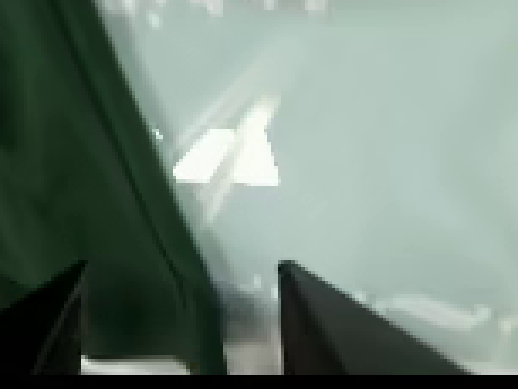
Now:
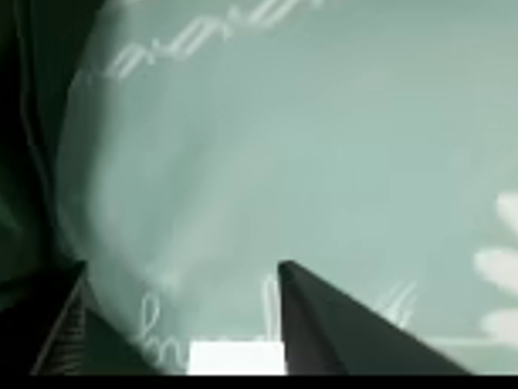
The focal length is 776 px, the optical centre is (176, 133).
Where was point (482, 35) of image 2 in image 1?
out of view
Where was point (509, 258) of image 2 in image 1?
out of view
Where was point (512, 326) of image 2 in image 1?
out of view
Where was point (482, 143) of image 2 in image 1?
out of view
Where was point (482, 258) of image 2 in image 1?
out of view
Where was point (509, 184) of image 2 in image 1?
out of view
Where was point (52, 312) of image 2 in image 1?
on the gripper
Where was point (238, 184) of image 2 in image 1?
out of view
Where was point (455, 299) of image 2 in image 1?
out of view
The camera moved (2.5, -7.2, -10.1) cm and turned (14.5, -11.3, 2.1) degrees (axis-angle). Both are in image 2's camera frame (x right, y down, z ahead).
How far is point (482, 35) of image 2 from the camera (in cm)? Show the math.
Same point in image 1: out of view, so can't triangulate
Estimated depth ≈ 20.1 cm
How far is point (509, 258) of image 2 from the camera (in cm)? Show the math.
Same point in image 1: out of view, so can't triangulate
Estimated depth ≈ 22.0 cm
